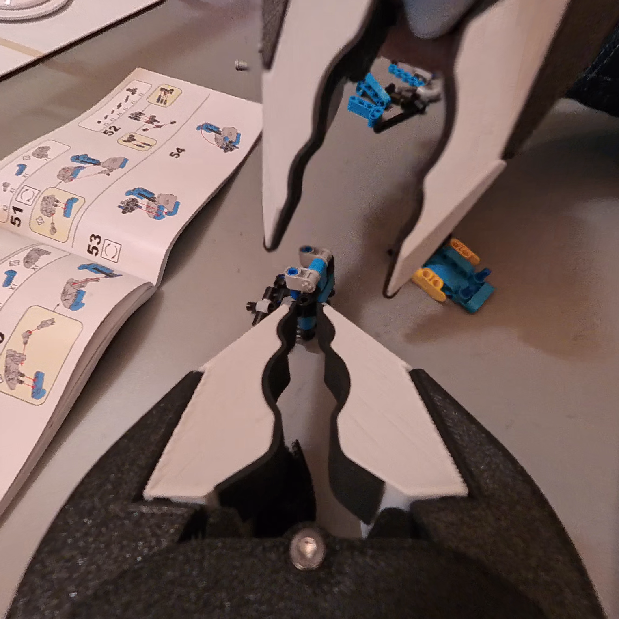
Which is more close to camera, the open instruction booklet near x=61, y=251 or the white tray near x=28, y=10? Reply in plain English. Answer: The open instruction booklet, I think.
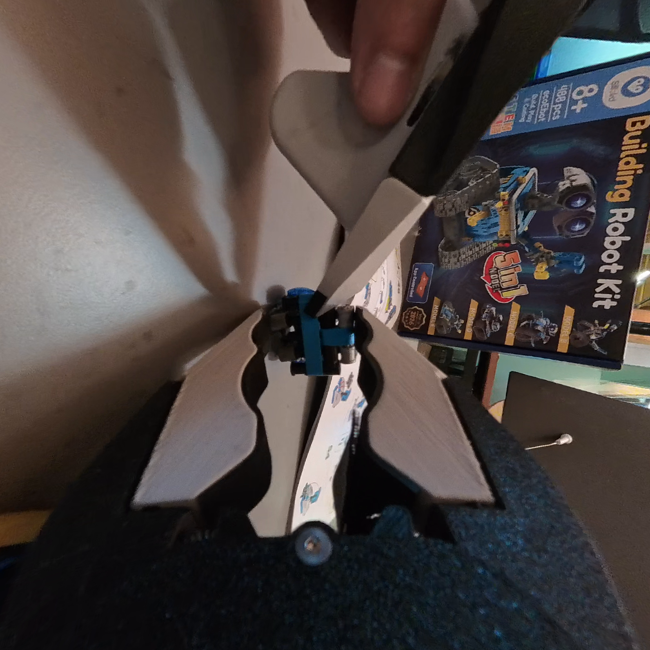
Which is more close to camera, the spot at pixel x=222, y=378 or the assembly near x=313, y=334? Reply in plain English. Answer: The spot at pixel x=222, y=378, I think.
